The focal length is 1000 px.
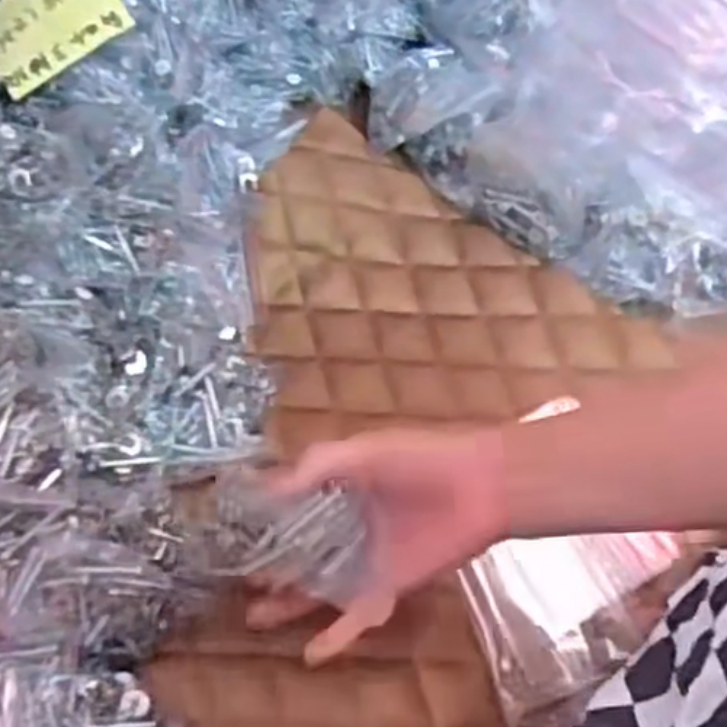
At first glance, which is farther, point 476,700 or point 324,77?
point 324,77

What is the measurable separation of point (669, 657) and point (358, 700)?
24.0 cm

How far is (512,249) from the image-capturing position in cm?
74.0

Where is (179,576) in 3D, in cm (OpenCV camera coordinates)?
(-10.4, 11.9, 55.9)

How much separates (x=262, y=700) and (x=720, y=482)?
0.917ft

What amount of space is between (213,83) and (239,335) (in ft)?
0.604

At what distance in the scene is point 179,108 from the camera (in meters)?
0.691

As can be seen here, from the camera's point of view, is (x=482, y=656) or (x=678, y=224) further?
(x=678, y=224)

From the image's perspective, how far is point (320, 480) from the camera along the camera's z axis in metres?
0.511

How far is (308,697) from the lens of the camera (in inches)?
22.64

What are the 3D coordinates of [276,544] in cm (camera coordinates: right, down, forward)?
(-4.5, 9.1, 50.8)

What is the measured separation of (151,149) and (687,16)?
41.6 cm

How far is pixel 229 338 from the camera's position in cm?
66.2

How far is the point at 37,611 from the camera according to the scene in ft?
1.733

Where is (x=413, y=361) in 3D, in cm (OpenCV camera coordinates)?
(3.3, -0.2, 69.0)

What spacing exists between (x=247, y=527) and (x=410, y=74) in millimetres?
415

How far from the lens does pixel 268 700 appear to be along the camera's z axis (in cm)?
57.1

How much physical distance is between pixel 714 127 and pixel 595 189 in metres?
0.091

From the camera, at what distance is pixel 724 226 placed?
0.724 metres

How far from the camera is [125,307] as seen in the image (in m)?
0.621
